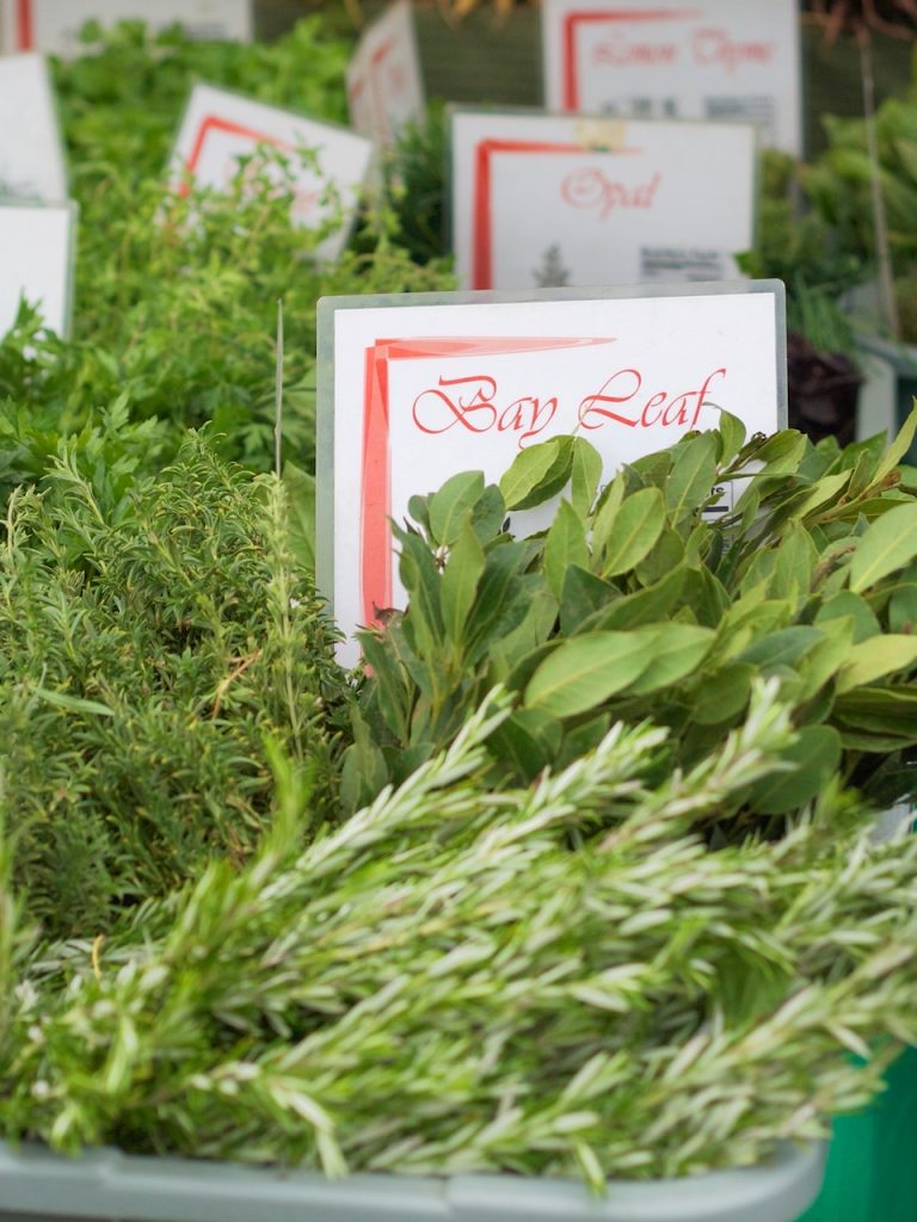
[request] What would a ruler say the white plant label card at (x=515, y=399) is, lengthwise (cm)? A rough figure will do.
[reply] 16cm
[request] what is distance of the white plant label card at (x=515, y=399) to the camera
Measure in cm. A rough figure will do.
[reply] 67cm
